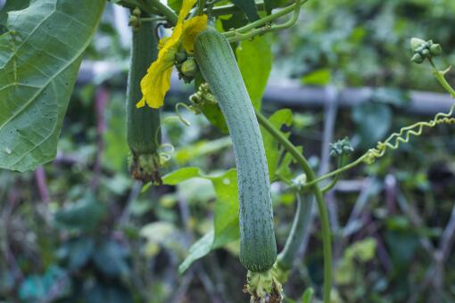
shallower of the smaller green gourd seen at (146, 115) and the yellow flower petal seen at (157, 81) = the yellow flower petal
sensor-to-broad leaf seen at (220, 214) distance = 1220 millimetres
lens-to-long green luffa gourd seen at (243, 150) distance = 907 millimetres
true distance the long green luffa gourd seen at (243, 150) to pixel (37, 43) = 290 millimetres
estimated depth of pixel (37, 43) = 1009 millimetres
the yellow flower petal seen at (157, 81)–the smaller green gourd seen at (146, 115) distance = 154 millimetres
